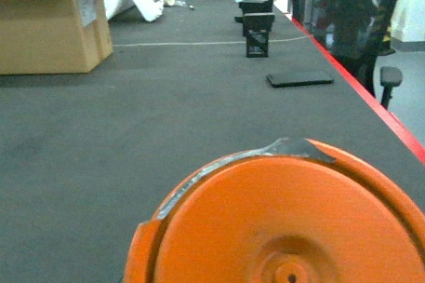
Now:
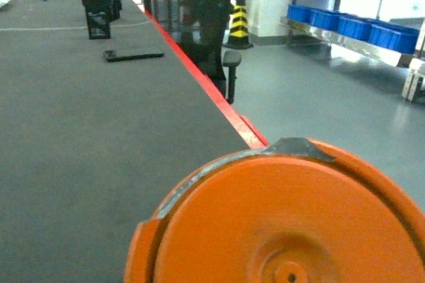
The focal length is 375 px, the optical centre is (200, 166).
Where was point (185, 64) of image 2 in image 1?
[360, 94]
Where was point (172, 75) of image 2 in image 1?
[348, 109]
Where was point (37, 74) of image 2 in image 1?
[204, 98]
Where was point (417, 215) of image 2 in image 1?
on the gripper
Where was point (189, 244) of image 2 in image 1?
moved
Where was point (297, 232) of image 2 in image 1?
moved
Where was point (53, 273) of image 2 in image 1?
out of view
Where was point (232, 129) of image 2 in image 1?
out of view
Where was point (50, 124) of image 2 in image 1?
hidden
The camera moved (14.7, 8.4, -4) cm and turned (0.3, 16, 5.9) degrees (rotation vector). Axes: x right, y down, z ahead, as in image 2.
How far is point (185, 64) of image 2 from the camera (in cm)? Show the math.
Match in image 1: (360, 94)
Lens distortion: small
Corrected for the turn = (360, 94) rotated by (-0.3, -16, -5.9) degrees = (239, 91)
Parallax in x = 239 - 185 = 54 px
Pixels from centre = 239 - 200 = 39 px
Depth = (focal length * move right - pixels from centre * move ahead) / parallax = (375 * 14.7 - 39 * (-4)) / 54 = (5512.5 - (-156)) / 54 = 5668.5 / 54 = 105.0 cm
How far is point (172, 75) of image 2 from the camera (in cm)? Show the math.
Match in image 1: (348, 109)
Lens distortion: small
Corrected for the turn = (348, 109) rotated by (-0.3, -16, -5.9) degrees = (230, 106)
Parallax in x = 230 - 172 = 58 px
Pixels from centre = 230 - 200 = 30 px
Depth = (focal length * move right - pixels from centre * move ahead) / parallax = (375 * 14.7 - 30 * (-4)) / 58 = (5512.5 - (-120)) / 58 = 5632.5 / 58 = 97.1 cm
